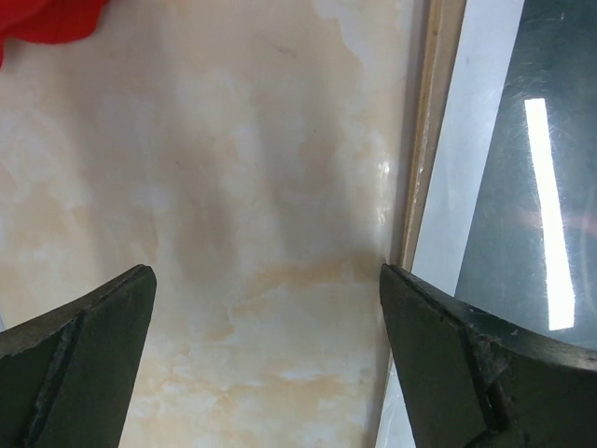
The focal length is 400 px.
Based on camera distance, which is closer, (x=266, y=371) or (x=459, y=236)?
(x=459, y=236)

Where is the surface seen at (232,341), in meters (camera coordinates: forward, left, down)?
(0.167, 0.028, 0.049)

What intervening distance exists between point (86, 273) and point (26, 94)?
3.00 inches

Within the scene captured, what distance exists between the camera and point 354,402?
0.169 m

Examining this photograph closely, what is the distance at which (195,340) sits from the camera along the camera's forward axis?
0.169m

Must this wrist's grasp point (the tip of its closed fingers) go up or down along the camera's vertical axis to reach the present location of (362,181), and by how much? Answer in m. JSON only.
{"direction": "up", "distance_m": 0.035}

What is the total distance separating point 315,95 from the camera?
0.141 meters

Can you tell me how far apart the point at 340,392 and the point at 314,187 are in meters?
0.086

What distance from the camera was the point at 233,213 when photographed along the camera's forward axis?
0.505 feet

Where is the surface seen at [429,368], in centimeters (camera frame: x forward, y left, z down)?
(10.9, -3.4, 3.8)

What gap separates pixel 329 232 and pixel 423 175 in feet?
0.127

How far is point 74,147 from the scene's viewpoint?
0.153 meters

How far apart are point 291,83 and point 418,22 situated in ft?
0.147

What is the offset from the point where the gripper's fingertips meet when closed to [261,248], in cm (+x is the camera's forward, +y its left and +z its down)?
(0.7, 0.3, -1.0)

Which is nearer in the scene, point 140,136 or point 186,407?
point 140,136

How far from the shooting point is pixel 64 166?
0.511 ft

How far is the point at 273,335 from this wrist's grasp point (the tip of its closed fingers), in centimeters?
3.1

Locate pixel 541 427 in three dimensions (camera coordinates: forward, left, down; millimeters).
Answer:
(66, -38, 32)

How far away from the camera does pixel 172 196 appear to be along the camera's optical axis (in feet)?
0.507

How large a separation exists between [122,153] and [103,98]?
0.85 inches

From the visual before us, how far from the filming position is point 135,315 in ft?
0.412

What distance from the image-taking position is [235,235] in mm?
156

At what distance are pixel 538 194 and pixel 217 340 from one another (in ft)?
0.432

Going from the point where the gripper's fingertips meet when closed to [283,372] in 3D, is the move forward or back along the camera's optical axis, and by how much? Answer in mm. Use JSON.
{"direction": "forward", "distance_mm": 20}
